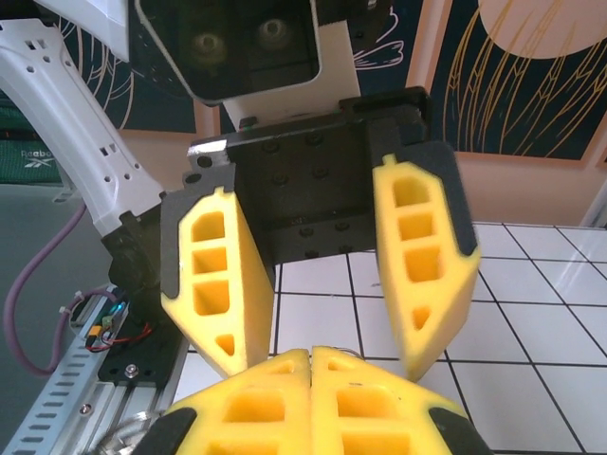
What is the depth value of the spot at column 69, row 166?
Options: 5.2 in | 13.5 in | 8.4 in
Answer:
13.5 in
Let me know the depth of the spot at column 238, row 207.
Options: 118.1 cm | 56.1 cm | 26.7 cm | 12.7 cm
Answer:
12.7 cm
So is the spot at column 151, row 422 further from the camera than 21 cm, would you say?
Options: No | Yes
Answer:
Yes
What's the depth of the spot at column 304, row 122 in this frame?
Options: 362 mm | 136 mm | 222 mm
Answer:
136 mm
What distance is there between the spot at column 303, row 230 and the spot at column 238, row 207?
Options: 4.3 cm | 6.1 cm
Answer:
4.3 cm
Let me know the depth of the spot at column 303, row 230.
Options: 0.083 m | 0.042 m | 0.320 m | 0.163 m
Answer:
0.163 m
